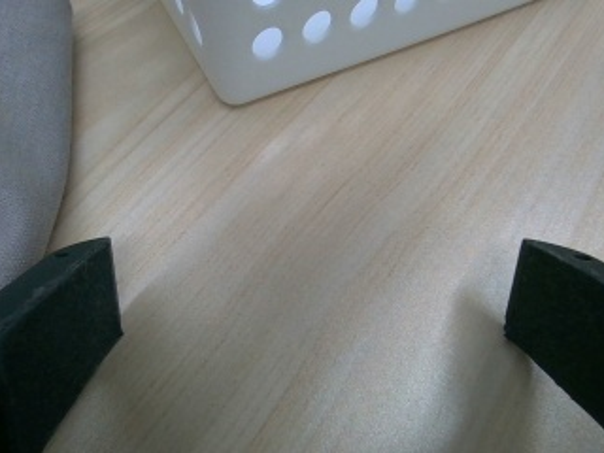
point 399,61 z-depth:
0.140 m.
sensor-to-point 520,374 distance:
0.096 m.
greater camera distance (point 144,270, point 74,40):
Point 74,40.
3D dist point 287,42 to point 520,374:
0.101 m.
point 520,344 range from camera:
0.094 m.
